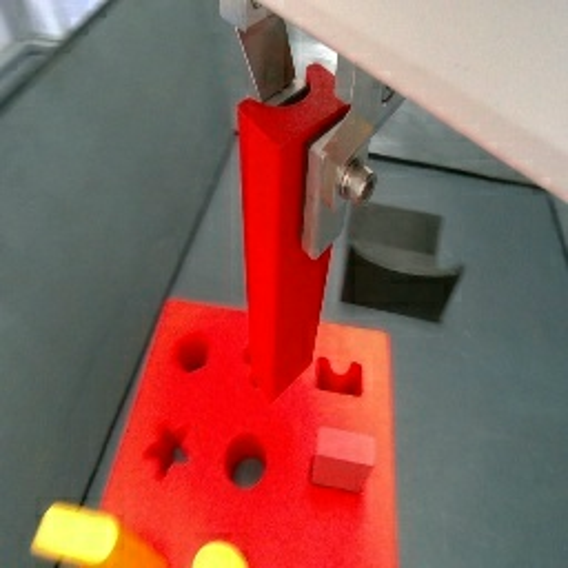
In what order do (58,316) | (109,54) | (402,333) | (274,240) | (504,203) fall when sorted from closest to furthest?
(274,240), (58,316), (402,333), (109,54), (504,203)

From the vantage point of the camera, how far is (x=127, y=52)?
0.447m

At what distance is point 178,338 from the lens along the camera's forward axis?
342 millimetres

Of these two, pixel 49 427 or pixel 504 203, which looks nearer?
pixel 49 427

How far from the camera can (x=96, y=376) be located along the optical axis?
344mm

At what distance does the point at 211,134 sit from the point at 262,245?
440 millimetres

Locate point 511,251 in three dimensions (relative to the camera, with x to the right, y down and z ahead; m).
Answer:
(0.314, -0.035, 0.462)

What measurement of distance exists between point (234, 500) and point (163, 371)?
112 millimetres

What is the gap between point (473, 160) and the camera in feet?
1.733

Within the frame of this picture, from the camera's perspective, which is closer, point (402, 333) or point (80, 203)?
point (80, 203)

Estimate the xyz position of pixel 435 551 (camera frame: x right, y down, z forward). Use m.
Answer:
(0.137, 0.172, 0.297)

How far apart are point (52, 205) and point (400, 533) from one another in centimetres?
40.5

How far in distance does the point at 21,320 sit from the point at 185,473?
0.180 metres

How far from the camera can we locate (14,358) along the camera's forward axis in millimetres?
295

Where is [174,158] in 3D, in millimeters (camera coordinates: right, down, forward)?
(-141, -132, 475)

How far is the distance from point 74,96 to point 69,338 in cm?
20.6

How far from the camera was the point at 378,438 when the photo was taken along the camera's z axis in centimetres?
29.5

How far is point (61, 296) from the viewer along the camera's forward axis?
0.334m

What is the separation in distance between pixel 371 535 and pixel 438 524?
89 millimetres

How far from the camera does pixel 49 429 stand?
305mm

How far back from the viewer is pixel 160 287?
16.55 inches

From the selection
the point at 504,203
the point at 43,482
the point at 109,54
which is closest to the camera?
the point at 43,482
